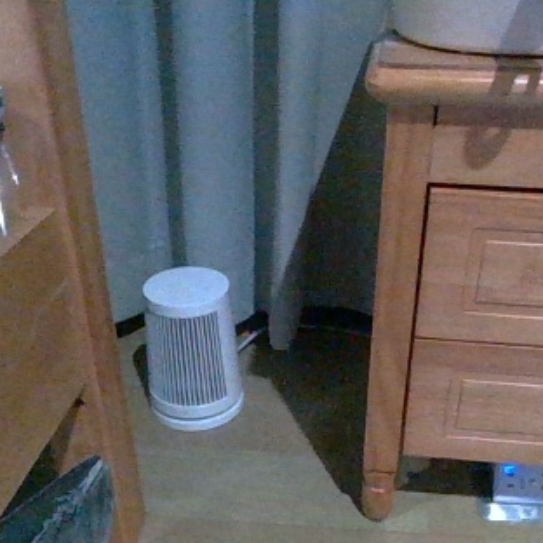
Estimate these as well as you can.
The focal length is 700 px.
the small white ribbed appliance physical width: 11cm
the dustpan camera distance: 53cm
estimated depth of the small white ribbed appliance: 88cm
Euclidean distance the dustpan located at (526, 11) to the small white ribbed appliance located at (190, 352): 55cm
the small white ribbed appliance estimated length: 22cm
